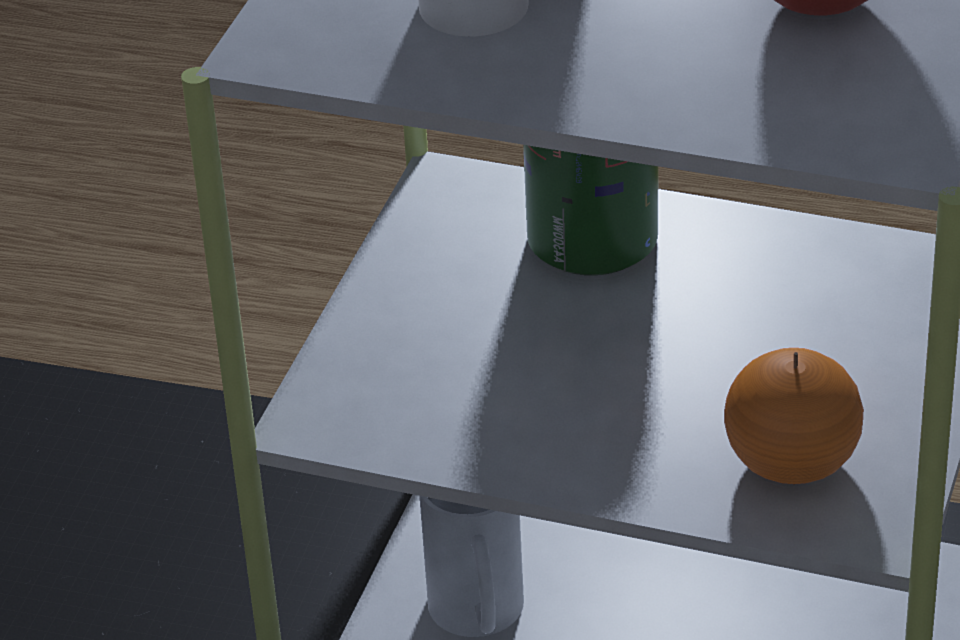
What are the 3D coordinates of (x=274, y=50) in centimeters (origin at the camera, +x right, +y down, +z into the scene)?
(-11.0, -14.5, 151.5)

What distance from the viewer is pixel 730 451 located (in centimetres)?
164.9

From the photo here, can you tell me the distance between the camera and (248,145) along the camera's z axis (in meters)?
3.587

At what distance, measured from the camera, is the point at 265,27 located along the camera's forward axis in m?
1.533

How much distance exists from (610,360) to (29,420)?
58.4 cm

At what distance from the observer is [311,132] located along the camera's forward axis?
11.822ft

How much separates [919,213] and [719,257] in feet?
5.497

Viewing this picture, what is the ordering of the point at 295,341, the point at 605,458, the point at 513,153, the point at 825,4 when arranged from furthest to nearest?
the point at 513,153 → the point at 295,341 → the point at 605,458 → the point at 825,4

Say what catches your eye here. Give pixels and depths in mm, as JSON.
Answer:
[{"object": "mug", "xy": [471, 567], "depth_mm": 1870}]

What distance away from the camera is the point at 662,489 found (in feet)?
5.338

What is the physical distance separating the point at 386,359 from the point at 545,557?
0.979 ft

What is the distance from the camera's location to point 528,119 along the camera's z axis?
145.6 cm

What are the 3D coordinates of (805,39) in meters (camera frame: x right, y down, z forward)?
(0.173, -0.149, 1.501)

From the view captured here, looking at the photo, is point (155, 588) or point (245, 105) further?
point (245, 105)

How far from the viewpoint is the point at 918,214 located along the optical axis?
341.8 centimetres

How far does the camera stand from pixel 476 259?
1.799 metres

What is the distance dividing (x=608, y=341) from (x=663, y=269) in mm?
78

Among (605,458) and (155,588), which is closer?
(605,458)
